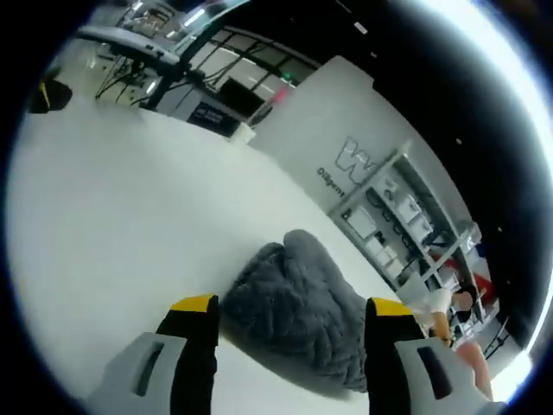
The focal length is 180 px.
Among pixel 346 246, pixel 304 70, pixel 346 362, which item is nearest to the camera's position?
pixel 346 362

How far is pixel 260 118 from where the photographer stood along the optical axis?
228.8cm

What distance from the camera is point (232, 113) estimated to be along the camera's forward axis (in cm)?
198.3

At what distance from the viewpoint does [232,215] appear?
0.881 ft

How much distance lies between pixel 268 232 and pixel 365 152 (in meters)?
2.560

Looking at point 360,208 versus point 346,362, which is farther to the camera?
point 360,208

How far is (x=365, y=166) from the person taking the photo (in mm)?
2420

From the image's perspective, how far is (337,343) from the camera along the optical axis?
4.88 inches

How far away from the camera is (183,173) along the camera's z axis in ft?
0.782

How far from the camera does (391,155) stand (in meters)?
2.296

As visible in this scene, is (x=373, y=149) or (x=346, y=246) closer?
(x=346, y=246)

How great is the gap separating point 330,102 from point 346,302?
2.774 metres

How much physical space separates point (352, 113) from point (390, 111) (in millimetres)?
645

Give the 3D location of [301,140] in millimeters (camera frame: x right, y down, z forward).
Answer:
(203, -1088, 2487)

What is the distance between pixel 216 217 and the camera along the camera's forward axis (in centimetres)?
23.1

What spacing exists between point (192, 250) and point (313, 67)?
3723 millimetres

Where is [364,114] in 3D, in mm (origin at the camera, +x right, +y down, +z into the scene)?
(1144, -1504, 2245)
